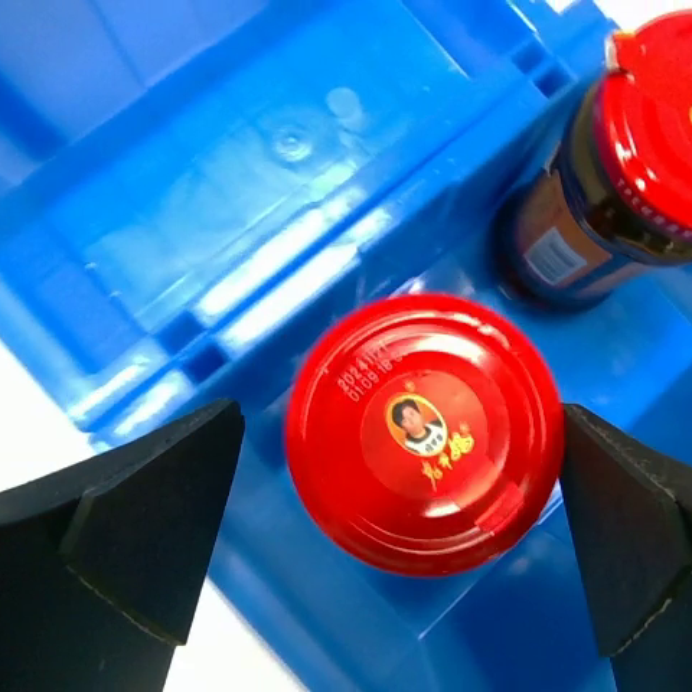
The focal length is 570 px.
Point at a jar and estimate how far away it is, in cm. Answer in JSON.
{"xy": [689, 150], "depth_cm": 14.7}
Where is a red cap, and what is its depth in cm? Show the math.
Location: (427, 411)
Edges: (425, 294), (425, 574)
Apparent size = 574 - 294 = 280 px
Real size ≈ 6.2 cm
Distance from the camera = focal length × real size / apparent size = 570 × 6.2 / 280 = 12.6 cm
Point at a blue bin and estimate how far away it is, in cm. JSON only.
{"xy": [202, 176], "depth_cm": 26.8}
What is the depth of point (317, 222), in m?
0.160
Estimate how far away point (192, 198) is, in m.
0.266
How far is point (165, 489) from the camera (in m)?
0.108
